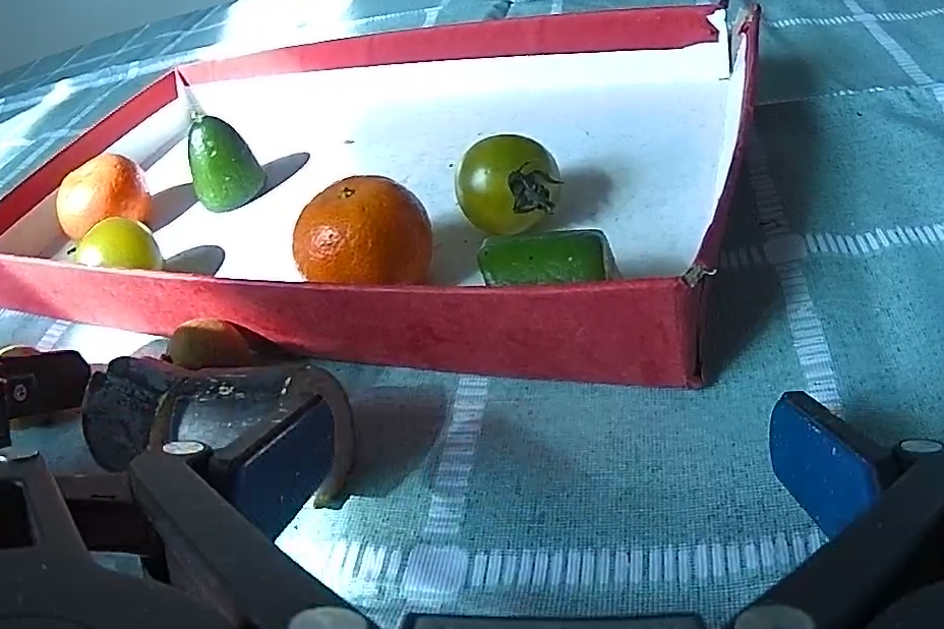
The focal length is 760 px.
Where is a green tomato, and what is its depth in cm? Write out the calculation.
Position in the image: (507, 179)
Endpoints: (456, 185), (559, 185)
Apparent span = 559 - 456 = 103 px
Real span ≈ 3.3 cm
Depth = focal length * real span / apparent span = 760 * 3.3 / 103 = 24.3 cm
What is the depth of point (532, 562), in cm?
15.1
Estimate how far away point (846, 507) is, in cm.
9.9
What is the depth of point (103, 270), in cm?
21.7
